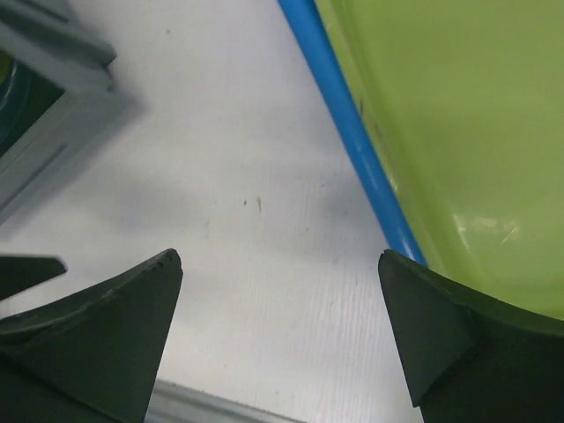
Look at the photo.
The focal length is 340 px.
(1) How far away from the viewer does the grey block seen at column 62, row 106 sit? Round it. Use a full sentence.
Solution: The grey block seen at column 62, row 106 sits about 32 centimeters away.
(2) Is the point at column 498, row 222 more remote from the camera than the point at column 165, row 168? Return a boolean.
Solution: False
(3) Quick check: how far is the grey block seen at column 62, row 106 from the point at column 423, row 48? Round it. Tell me briefly.
Solution: Around 32 centimeters.
(4) What's the depth to the point at column 316, row 348? Round it. Tell me briefly.
Solution: Approximately 36 centimeters.
(5) camera to the point at column 423, row 48 distance pls
Round it. Tell me briefly.
Solution: I'd estimate 27 centimeters.
(6) how far behind the point at column 66, row 322, depth-wise, is the point at column 307, row 50? Round it. Tell me briefly.
Solution: I'd say 14 centimeters.
(7) The point at column 85, row 403 is how far from the camera? Round it. Tell me briefly.
Solution: Approximately 8 centimeters.
